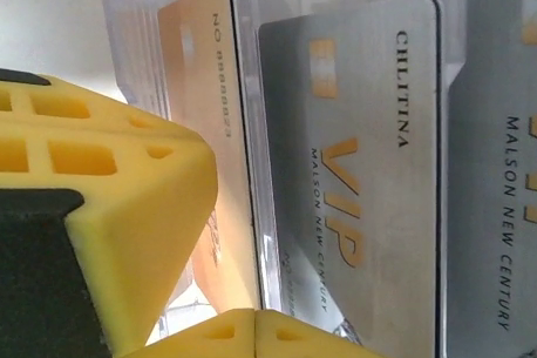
- Which edge of the image, left or right, should be trimmed inward to remove the pale whitish credit card seen at [351, 75] while keeping the tan card seen at [197, 34]?
- Right
- Should I advise someone starting from the tan card seen at [197, 34] to search to the left in the image for the pale whitish credit card seen at [351, 75]?
- No
